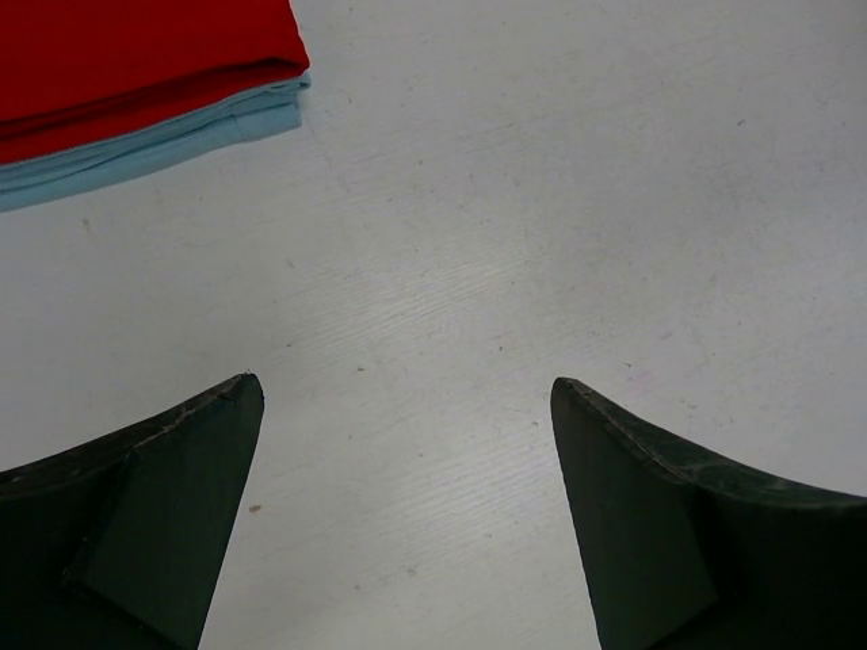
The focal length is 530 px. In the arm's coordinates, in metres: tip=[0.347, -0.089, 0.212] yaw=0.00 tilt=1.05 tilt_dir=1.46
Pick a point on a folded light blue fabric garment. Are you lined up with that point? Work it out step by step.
Folded light blue fabric garment: pixel (178, 136)
Going straight down, the gripper lands at: (364, 403)
Offset right in the image ≈ -0.121 m
Offset up in the image ≈ 0.163 m
Image right, in the arm's axes = (cos(yaw), sin(yaw)) = (cos(0.00), sin(0.00)) = (1.000, 0.000)
Image up, in the arm's axes = (-sin(yaw), cos(yaw)) = (0.000, 1.000)
Move = offset right * image right + offset up * image up = -0.121 * (1.000, 0.000) + 0.163 * (0.000, 1.000) = (-0.121, 0.163) m
Target = tip + move = (0.347, -0.089) + (-0.121, 0.163) = (0.226, 0.074) m
Length of the move = sqrt((-0.121)^2 + 0.163^2) = 0.203 m
Lined up (within 0.02 m)? 0.203 >= 0.02, so no
